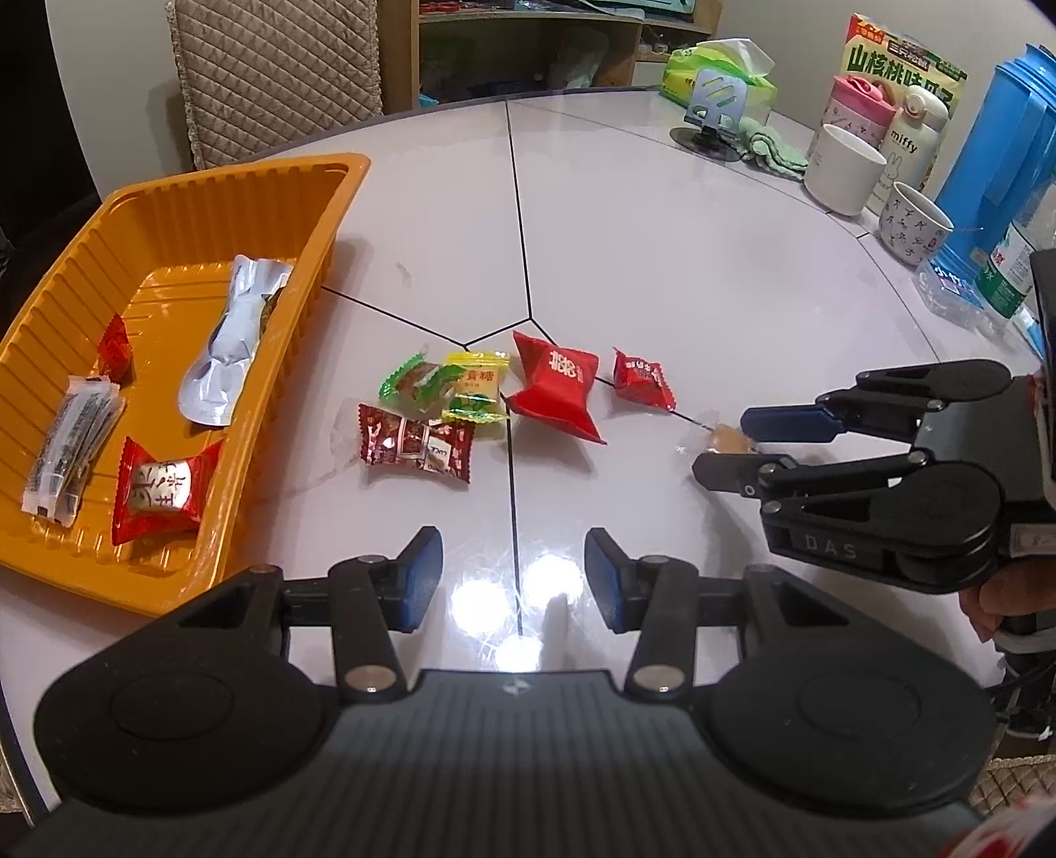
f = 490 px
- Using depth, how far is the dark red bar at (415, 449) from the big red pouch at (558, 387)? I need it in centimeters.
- ~6.9 centimeters
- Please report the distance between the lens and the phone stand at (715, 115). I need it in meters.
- ~0.430 meters
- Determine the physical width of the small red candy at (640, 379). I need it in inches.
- ~0.9 inches
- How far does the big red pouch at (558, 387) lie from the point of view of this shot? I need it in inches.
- ~8.5 inches
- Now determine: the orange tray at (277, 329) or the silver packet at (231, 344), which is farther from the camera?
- The silver packet
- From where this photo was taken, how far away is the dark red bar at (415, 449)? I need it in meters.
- ~0.212 meters
